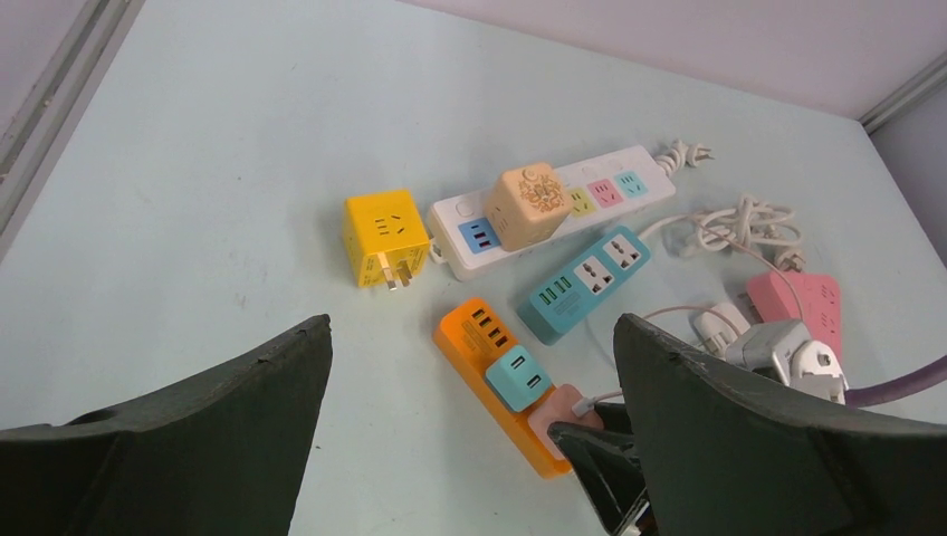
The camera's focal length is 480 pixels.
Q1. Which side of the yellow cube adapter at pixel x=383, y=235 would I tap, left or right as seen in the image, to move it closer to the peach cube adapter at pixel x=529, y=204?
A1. left

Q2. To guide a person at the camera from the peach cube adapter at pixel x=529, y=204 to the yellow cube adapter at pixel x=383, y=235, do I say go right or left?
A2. left

